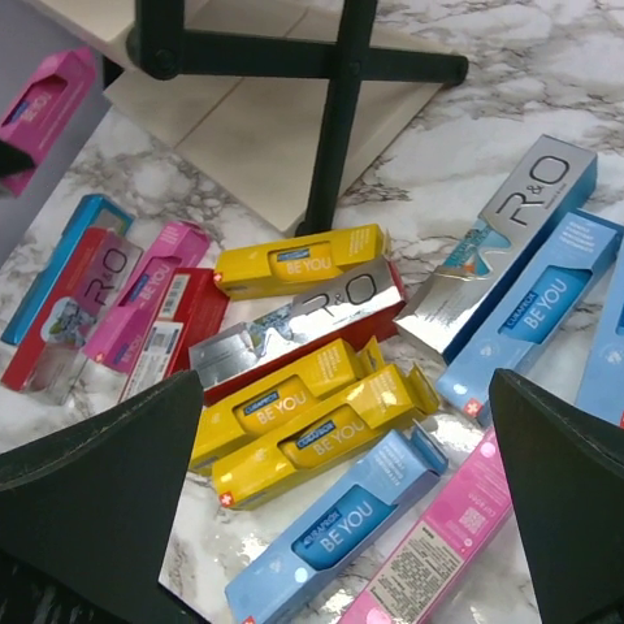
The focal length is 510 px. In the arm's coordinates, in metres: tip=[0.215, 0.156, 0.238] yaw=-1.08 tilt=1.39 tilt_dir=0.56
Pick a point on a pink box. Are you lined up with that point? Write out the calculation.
Pink box: pixel (459, 523)
Where the gripper would land if lowered straight down: (476, 489)
Error right in the picture ≈ -0.012 m
Error up in the picture ≈ -0.018 m
Picture right, in the arm's axes = (cos(yaw), sin(yaw)) = (cos(-1.08), sin(-1.08)) = (0.471, -0.882)
Picture up, in the arm's axes = (-sin(yaw), cos(yaw)) = (0.882, 0.471)
Move = error right × picture right + error up × picture up = -0.012 × (0.471, -0.882) + (-0.018) × (0.882, 0.471) = (-0.022, 0.002) m
New position = tip + move = (0.215, 0.156) + (-0.022, 0.002) = (0.193, 0.158) m
Length of the move = √((-0.022)² + 0.002²) = 0.022 m
Lined up (within 0.02 m)? 0.022 ≥ 0.02, so no
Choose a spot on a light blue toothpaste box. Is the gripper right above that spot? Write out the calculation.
Light blue toothpaste box: pixel (581, 250)
Where the gripper would land if lowered straight down: (476, 489)
Error right in the picture ≈ 0.090 m
Error up in the picture ≈ 0.149 m
Picture right, in the arm's axes = (cos(yaw), sin(yaw)) = (cos(-1.08), sin(-1.08)) = (0.471, -0.882)
Picture up, in the arm's axes = (-sin(yaw), cos(yaw)) = (0.882, 0.471)
Move = error right × picture right + error up × picture up = 0.090 × (0.471, -0.882) + 0.149 × (0.882, 0.471) = (0.174, -0.009) m
New position = tip + move = (0.215, 0.156) + (0.174, -0.009) = (0.389, 0.147) m
Length of the move = √(0.174² + (-0.009)²) = 0.174 m
Lined up (within 0.02 m)? 0.174 ≥ 0.02, so no
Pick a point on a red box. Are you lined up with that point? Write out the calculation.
Red box: pixel (191, 312)
Where the gripper would land if lowered straight down: (476, 489)
Error right in the picture ≈ -0.231 m
Error up in the picture ≈ 0.166 m
Picture right, in the arm's axes = (cos(yaw), sin(yaw)) = (cos(-1.08), sin(-1.08)) = (0.471, -0.882)
Picture up, in the arm's axes = (-sin(yaw), cos(yaw)) = (0.882, 0.471)
Move = error right × picture right + error up × picture up = -0.231 × (0.471, -0.882) + 0.166 × (0.882, 0.471) = (0.038, 0.282) m
New position = tip + move = (0.215, 0.156) + (0.038, 0.282) = (0.253, 0.438) m
Length of the move = √(0.038² + 0.282²) = 0.285 m
Lined up (within 0.02 m)? 0.285 ≥ 0.02, so no
